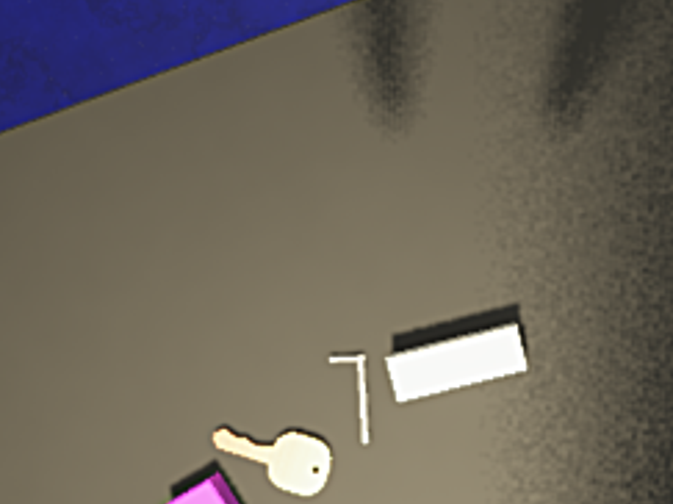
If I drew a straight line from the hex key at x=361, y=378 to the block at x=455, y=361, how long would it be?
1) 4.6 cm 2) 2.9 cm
1)
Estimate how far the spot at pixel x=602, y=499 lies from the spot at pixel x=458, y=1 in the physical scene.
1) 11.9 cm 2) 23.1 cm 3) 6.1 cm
2)
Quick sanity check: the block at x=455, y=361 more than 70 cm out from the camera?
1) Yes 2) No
2)
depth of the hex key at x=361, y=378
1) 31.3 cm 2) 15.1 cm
1)
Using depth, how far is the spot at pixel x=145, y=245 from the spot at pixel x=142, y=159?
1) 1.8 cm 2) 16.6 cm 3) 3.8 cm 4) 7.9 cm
3)
